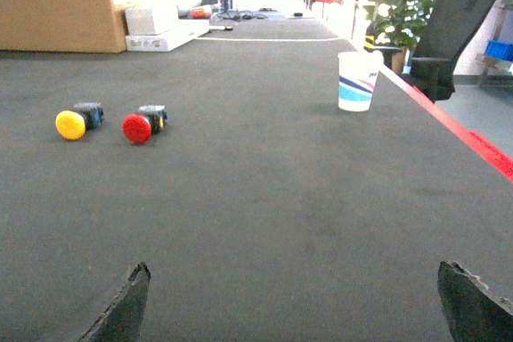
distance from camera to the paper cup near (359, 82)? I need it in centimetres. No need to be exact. 62 cm
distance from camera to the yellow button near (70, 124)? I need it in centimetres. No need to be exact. 50 cm
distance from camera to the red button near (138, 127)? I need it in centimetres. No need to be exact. 49 cm
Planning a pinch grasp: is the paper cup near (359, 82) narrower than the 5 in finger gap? Yep
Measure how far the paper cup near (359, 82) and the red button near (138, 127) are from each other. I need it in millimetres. 379 mm
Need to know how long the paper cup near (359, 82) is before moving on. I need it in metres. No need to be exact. 0.10 m
